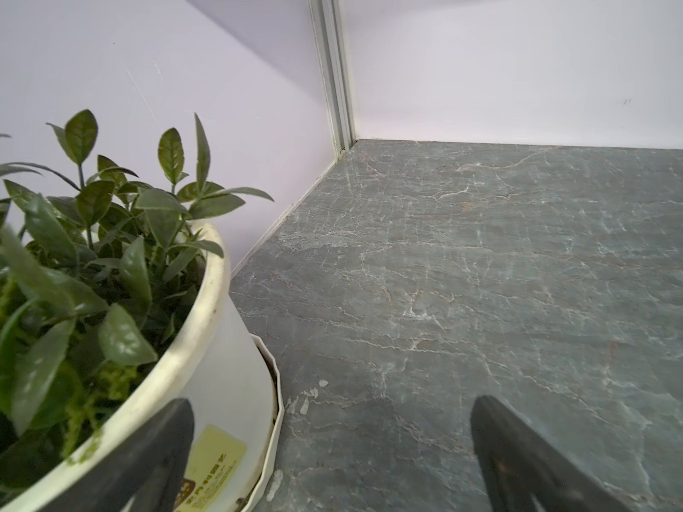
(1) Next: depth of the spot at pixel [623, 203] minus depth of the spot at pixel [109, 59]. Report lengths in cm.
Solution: 7 centimetres
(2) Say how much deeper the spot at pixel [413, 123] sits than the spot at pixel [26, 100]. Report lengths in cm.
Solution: 31 centimetres
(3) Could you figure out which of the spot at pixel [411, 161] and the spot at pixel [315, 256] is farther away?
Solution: the spot at pixel [411, 161]
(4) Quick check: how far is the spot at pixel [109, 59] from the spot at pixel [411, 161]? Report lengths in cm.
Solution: 38 centimetres
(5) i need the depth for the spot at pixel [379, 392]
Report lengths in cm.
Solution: 22 centimetres
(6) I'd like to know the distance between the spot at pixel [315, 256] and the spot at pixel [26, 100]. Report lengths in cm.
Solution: 27 centimetres
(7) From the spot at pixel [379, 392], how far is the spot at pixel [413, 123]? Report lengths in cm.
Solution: 44 centimetres
